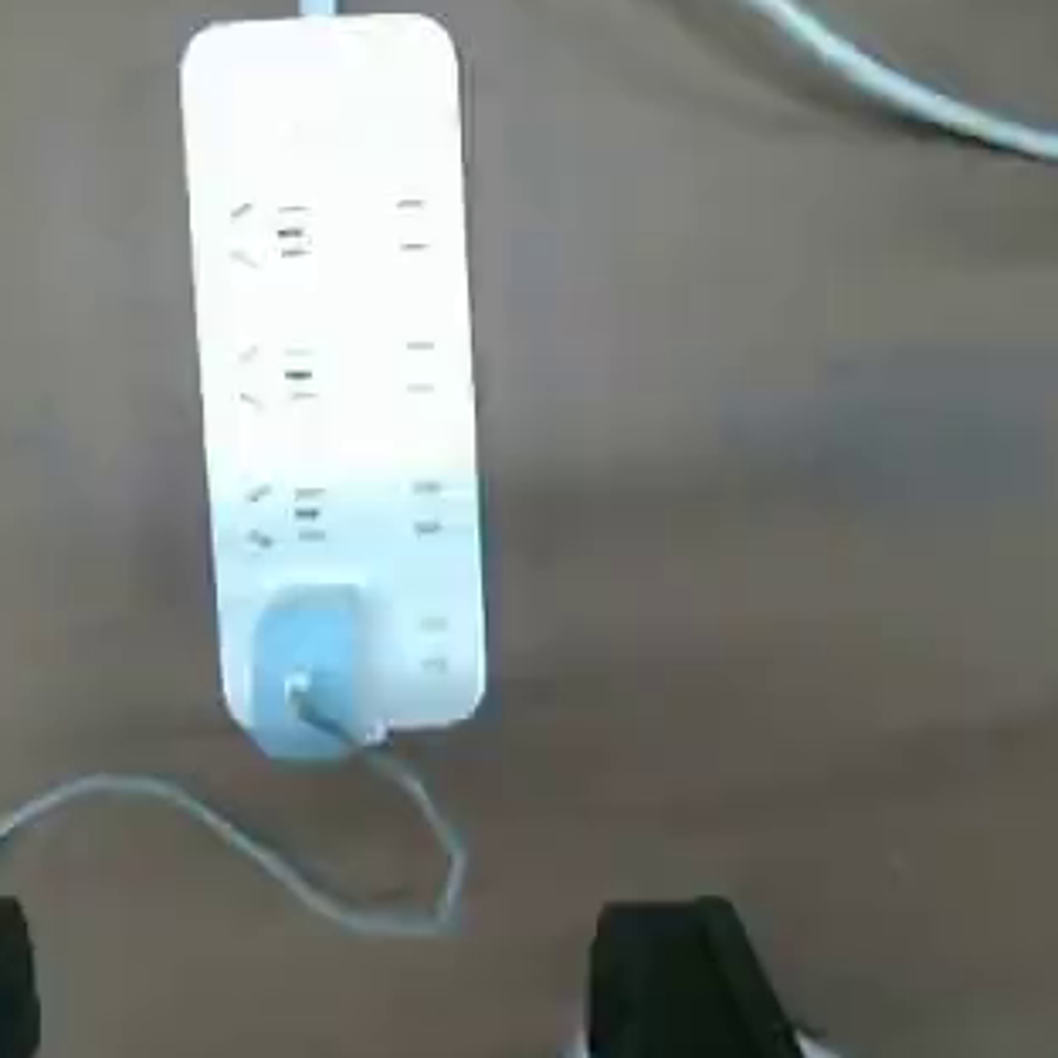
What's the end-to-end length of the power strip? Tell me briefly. 21.2 cm or so.
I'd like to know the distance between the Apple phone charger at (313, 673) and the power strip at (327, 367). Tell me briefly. ~8.8 cm
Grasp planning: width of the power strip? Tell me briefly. 7.9 cm or so.
